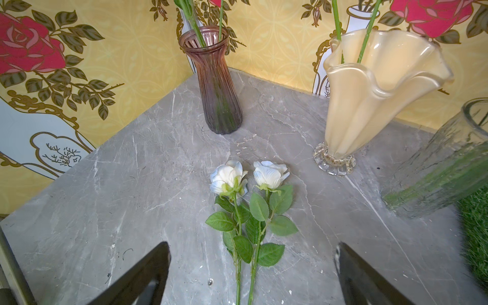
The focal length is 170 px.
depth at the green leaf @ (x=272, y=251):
30.4 cm
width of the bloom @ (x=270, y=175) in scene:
6.9 cm
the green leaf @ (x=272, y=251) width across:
3.9 cm
